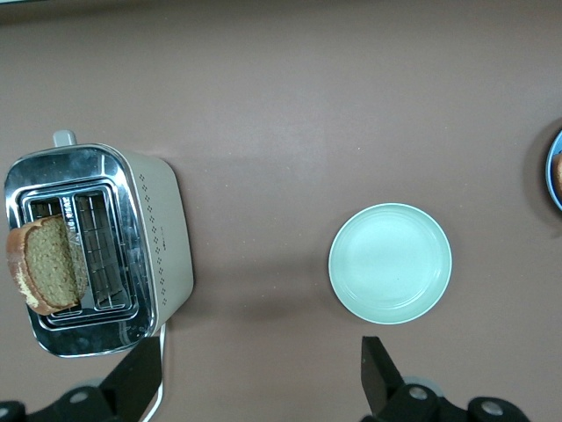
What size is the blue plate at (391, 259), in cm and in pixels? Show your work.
Actual size ≈ 20.0 cm
Opposite edges: (328, 263), (451, 263)
Size in pixels = 451 - 328 = 123 px
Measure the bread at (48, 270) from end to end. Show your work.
Actual size ≈ 10.0 cm
Opposite edges: (30, 223), (64, 309)
Size in pixels = √((64 - 30)² + (309 - 223)²) = 92 px
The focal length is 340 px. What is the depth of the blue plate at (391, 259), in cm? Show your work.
Depth = focal length × actual size / size in pixels = 340 × 20.0 / 123 = 55.3 cm
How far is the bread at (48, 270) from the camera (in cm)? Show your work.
Depth = focal length × actual size / size in pixels = 340 × 10.0 / 92 = 37.0 cm
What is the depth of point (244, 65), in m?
0.549
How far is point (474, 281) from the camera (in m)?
0.570
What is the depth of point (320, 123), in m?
0.555
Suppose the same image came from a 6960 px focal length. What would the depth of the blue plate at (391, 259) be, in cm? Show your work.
Depth = focal length × actual size / size in pixels = 6960 × 20.0 / 123 = 1131.7 cm
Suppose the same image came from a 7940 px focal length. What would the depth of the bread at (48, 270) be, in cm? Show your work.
Depth = focal length × actual size / size in pixels = 7940 × 10.0 / 92 = 863.0 cm
